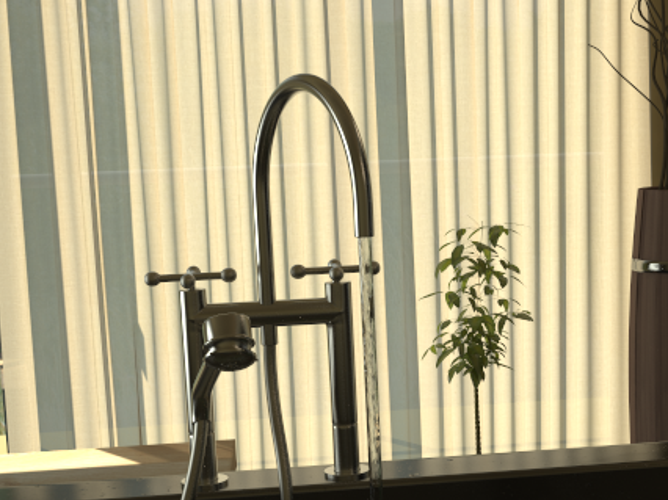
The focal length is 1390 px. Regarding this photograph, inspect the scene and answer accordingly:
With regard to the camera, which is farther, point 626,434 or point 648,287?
point 626,434

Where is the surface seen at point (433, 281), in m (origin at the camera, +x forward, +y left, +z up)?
(3.77, -0.27, -0.09)

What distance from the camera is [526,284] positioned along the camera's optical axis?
12.4ft

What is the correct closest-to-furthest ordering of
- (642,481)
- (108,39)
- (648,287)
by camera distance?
(642,481)
(648,287)
(108,39)

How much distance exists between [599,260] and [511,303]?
0.88 feet

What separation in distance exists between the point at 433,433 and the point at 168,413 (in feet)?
2.35

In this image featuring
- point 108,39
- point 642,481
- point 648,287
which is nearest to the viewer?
point 642,481

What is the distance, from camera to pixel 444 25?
371cm

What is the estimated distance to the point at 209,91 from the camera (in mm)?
3694

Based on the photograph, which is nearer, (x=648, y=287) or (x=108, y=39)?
(x=648, y=287)

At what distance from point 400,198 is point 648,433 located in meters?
1.01

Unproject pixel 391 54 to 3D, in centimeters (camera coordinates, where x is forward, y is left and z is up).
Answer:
(371, -15, 52)

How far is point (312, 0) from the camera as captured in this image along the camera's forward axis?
368 centimetres

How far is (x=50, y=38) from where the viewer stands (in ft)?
12.0

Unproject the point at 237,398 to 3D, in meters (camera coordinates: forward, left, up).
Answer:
(3.76, 0.26, -0.40)

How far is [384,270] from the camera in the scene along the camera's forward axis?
12.3 ft

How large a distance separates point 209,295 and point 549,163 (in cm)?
98

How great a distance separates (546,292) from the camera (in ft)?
12.3

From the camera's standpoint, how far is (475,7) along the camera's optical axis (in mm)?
3702

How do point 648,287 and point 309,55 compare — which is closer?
point 648,287

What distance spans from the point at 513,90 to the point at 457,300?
2.73 feet

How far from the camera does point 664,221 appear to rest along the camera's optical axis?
119 inches

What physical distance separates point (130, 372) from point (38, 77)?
80 cm
